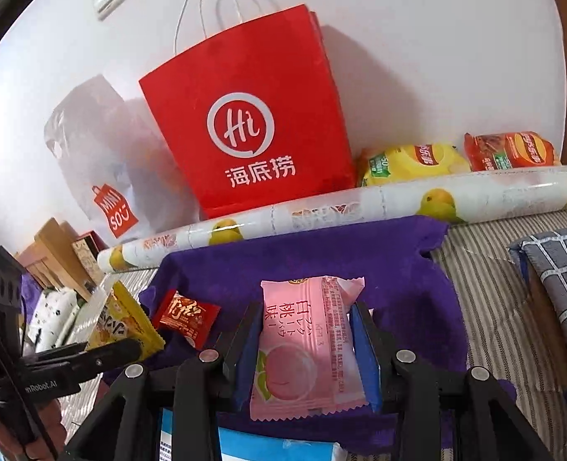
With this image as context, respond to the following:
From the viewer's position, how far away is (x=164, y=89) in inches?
10.15

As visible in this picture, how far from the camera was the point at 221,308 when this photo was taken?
0.273 metres

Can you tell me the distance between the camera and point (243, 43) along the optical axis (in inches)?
8.47

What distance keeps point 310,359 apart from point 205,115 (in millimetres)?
283

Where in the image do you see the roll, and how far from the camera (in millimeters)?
(385, 204), 250 millimeters

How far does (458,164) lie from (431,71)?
0.489ft

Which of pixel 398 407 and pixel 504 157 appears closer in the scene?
pixel 398 407

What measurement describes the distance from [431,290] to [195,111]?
12.28 inches

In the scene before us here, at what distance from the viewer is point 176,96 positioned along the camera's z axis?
0.864ft

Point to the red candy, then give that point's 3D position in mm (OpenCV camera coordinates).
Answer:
(186, 312), at (-106, 87, 251)

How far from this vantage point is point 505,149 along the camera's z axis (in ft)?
0.845

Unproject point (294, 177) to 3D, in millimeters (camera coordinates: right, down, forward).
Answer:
(13, -65, 311)

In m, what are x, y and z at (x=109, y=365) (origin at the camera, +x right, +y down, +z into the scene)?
(-0.131, 0.095, 0.135)

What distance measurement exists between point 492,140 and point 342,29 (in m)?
0.274

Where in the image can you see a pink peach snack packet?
(302,345)

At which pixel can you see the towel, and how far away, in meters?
[302,259], 0.280 meters

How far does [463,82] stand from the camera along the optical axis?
271mm

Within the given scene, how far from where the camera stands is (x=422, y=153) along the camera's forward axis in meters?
0.305

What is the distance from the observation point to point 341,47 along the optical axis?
0.290 m

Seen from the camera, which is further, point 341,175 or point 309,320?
point 341,175

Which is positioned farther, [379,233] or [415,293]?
[379,233]
